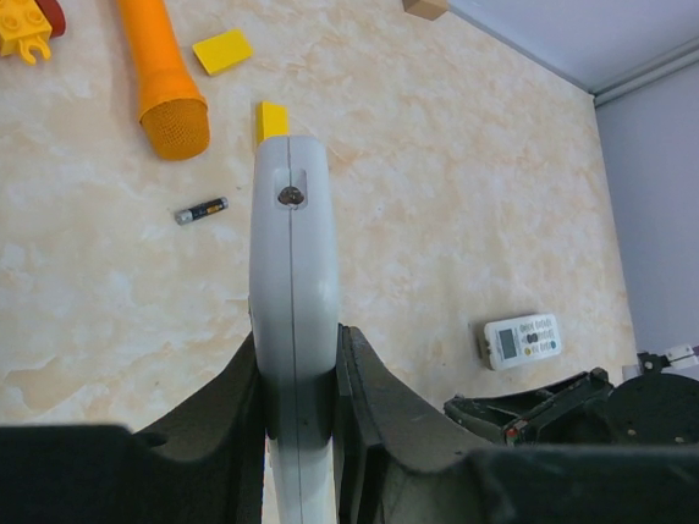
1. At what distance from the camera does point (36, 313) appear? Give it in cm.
30.6 cm
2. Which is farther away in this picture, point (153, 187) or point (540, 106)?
Point (540, 106)
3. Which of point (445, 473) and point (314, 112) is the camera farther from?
Point (314, 112)
